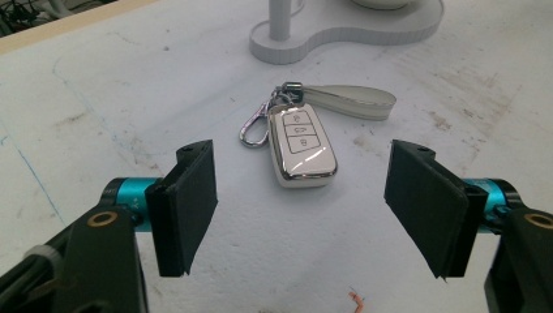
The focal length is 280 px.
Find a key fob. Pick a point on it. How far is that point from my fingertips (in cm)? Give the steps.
Where the fingertips would meet: at (300, 175), depth: about 11.4 cm
Key fob: at (301, 153), depth: about 18.4 cm
Forward = object depth - fingertip depth = 18.4 - 11.4 = 7.0 cm
Right of the fingertips: about 0.7 cm
Down from the fingertips: about -1.0 cm
Distance = sqrt(forward^2 + right^2 + down^2) = sqrt(7.0^2 + 0.7^2 + (-1.0)^2) = 7.1 cm
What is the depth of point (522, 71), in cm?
27.8
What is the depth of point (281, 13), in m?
0.25
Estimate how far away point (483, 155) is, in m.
0.21
